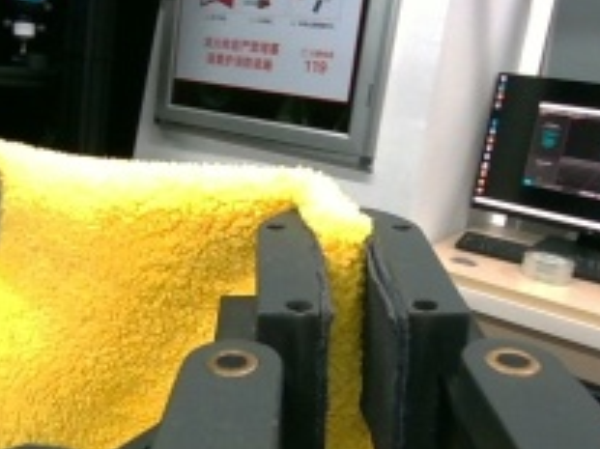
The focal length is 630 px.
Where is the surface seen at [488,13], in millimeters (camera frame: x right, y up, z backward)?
(443, 499, -1497)

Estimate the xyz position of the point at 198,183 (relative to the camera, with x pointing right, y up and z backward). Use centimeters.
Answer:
(-2.1, 0.8, -13.1)

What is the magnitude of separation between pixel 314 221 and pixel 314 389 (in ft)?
0.128

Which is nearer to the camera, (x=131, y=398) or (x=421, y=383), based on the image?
(x=421, y=383)

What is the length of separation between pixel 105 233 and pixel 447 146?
4.546 feet

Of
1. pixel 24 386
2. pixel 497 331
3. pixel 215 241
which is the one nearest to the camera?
pixel 215 241

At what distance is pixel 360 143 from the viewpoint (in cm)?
137.5

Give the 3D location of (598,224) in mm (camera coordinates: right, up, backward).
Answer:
(720, 0, -1546)

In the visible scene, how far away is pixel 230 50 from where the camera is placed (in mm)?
1528

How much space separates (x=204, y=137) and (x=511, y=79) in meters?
0.798

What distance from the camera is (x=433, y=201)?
146.0 cm

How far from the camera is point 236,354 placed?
70 millimetres

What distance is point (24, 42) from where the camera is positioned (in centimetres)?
136.6

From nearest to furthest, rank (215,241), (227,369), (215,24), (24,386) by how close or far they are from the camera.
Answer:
(227,369), (215,241), (24,386), (215,24)

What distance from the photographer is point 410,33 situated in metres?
1.318

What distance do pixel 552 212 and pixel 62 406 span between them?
160.7 centimetres

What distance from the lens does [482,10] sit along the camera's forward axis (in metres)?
1.454

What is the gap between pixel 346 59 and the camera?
1.372 m

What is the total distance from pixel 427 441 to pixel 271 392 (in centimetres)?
3.0

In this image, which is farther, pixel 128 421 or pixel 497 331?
pixel 497 331

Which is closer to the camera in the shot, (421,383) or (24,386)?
(421,383)

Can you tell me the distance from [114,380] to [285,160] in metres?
1.343

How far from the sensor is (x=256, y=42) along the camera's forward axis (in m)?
1.485
